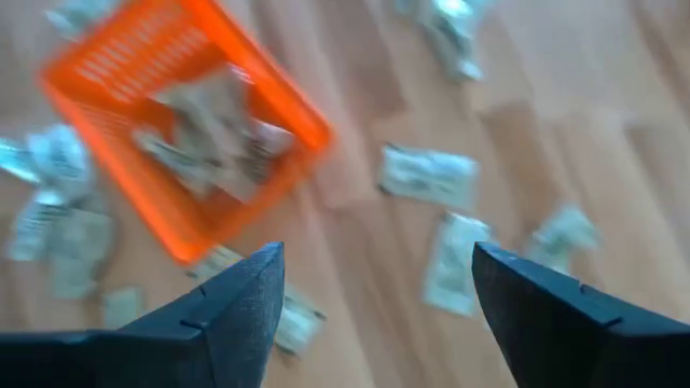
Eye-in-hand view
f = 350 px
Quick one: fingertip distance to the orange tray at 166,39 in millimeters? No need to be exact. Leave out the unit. 229
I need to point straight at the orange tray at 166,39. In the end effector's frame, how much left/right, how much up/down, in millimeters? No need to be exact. 139 to the left, 72 up
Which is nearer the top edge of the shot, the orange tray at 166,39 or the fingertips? the orange tray at 166,39
